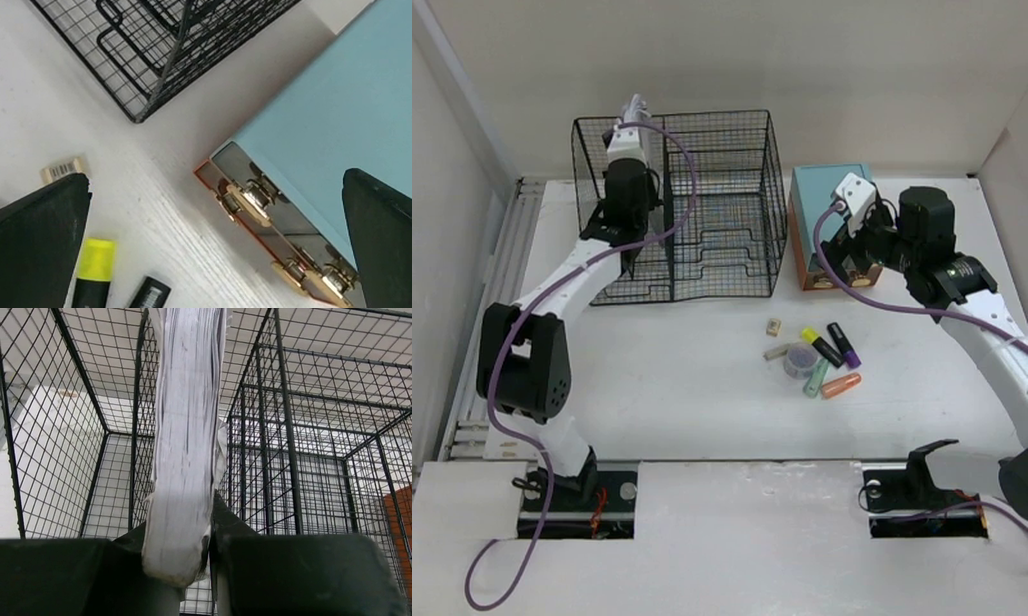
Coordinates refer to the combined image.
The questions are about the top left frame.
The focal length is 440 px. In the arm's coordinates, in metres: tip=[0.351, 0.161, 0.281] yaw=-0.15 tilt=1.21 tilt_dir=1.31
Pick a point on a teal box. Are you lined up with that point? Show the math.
Teal box: at (396, 110)
Going straight down, the gripper lands at: (145, 236)
Error right in the picture ≈ 0.158 m
Error up in the picture ≈ 0.078 m
Picture right, in the arm's axes = (cos(yaw), sin(yaw)) = (cos(-0.15), sin(-0.15)) = (0.989, -0.149)
Picture up, in the arm's axes = (-sin(yaw), cos(yaw)) = (0.149, 0.989)
Move = error right × picture right + error up × picture up = 0.158 × (0.989, -0.149) + 0.078 × (0.149, 0.989) = (0.168, 0.054) m
New position = tip + move = (0.351, 0.161) + (0.168, 0.054) = (0.519, 0.215) m
Length of the move = √(0.168² + 0.054²) = 0.176 m
Lined up (within 0.02 m)? 0.176 ≥ 0.02, so no
